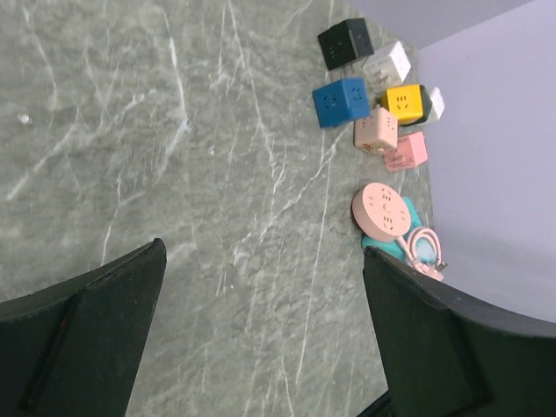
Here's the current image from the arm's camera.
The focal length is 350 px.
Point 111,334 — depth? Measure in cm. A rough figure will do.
10 cm or so.
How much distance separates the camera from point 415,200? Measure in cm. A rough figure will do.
Roughly 74 cm from the viewpoint.
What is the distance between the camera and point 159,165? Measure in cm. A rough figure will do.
About 35 cm from the camera.
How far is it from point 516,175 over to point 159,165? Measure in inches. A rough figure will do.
It comes to 28 in.
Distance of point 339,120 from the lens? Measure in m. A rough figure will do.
Close to 0.51 m.
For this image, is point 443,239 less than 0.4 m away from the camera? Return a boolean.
false
